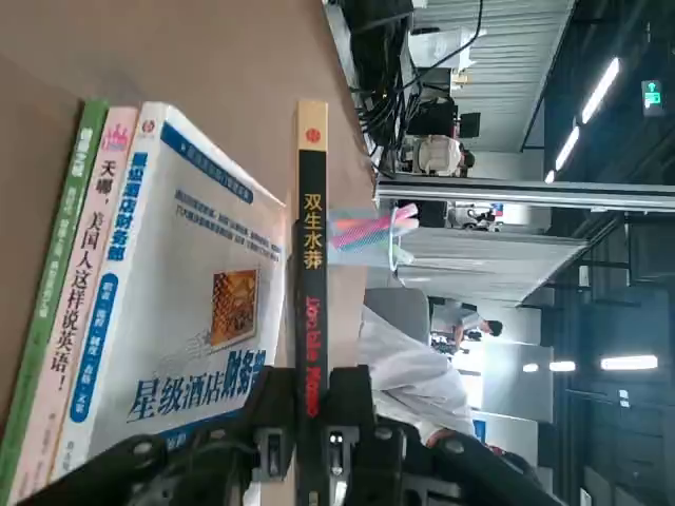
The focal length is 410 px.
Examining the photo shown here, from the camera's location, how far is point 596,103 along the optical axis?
4528 millimetres

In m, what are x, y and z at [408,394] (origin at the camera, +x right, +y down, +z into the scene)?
(0.183, 0.371, 1.098)

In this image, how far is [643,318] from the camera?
4067 millimetres

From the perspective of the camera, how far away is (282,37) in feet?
1.298

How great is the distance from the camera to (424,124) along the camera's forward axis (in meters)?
5.663

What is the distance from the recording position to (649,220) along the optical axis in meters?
4.089

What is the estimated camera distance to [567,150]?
5.058m

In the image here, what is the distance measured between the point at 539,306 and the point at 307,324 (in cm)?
634.3

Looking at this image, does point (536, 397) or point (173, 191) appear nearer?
point (173, 191)

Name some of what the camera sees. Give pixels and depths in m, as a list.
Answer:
- thin green book (63, 263): 0.177 m
- thick white-and-blue book (201, 307): 0.222 m
- thin pink book (81, 279): 0.174 m

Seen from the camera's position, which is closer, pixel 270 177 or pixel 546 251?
pixel 270 177

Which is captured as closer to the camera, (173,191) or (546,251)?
(173,191)

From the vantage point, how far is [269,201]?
29.3cm

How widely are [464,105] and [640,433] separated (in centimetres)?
447.7

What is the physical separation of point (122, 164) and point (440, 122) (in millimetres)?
5907

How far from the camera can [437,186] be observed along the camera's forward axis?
2.905 feet

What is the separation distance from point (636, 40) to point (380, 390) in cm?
483.1

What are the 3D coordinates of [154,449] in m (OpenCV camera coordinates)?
(-0.043, 0.045, 0.094)
